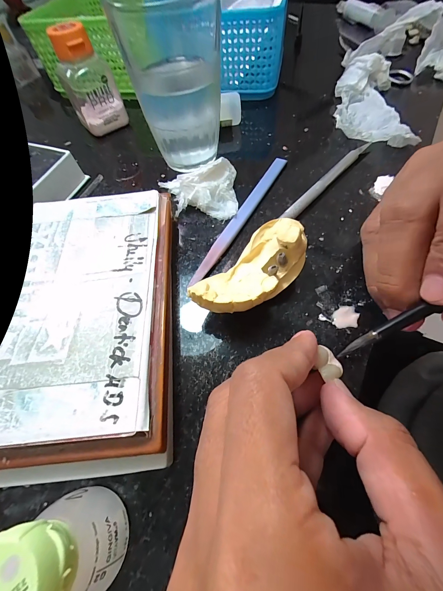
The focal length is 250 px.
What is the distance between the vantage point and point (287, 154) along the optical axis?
210mm

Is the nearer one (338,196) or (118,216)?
(118,216)

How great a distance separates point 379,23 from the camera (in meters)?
0.314

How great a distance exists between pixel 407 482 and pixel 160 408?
0.272ft

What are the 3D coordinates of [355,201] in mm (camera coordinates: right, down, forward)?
(95, -66, 176)

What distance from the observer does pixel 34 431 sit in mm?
93

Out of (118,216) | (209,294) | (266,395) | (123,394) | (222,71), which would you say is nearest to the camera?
(266,395)

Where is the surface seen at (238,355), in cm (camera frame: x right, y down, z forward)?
(0.9, 3.1, 12.8)

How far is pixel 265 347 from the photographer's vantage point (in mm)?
129

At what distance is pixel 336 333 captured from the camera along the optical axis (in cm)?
13.0

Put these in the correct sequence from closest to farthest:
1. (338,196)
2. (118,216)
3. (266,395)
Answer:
1. (266,395)
2. (118,216)
3. (338,196)

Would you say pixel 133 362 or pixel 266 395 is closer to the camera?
pixel 266 395

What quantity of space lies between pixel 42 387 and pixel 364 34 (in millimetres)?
530

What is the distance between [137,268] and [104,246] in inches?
1.10

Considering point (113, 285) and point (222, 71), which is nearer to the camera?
point (113, 285)

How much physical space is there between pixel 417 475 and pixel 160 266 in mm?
132

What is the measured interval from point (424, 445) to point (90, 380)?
318 millimetres

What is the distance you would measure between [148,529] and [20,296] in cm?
12.1

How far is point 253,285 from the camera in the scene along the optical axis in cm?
12.6

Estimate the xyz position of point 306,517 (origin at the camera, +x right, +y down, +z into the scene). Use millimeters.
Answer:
(16, 42, 47)

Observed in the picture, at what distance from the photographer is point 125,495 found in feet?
0.337

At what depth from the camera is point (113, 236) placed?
0.146 metres

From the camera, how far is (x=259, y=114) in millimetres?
272
